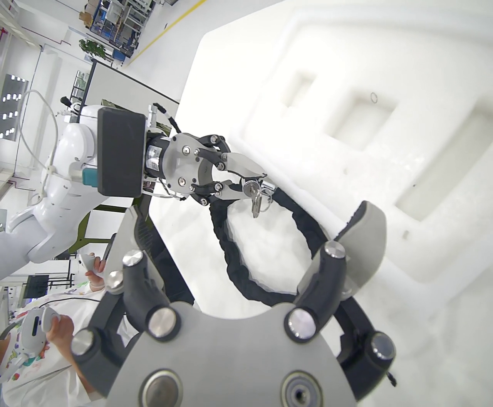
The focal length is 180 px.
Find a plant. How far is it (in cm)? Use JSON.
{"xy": [93, 48], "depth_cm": 438.6}
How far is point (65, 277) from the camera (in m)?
4.670
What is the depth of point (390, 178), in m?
0.151
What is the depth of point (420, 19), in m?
0.136
